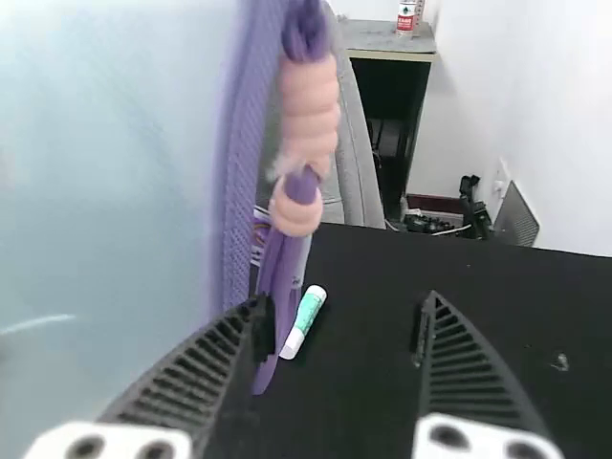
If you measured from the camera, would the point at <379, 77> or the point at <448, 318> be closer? The point at <448, 318>.
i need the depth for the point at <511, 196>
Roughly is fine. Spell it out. Four feet.
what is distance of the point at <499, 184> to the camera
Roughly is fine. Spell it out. Five feet.
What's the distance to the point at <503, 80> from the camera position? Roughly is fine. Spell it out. Five feet.
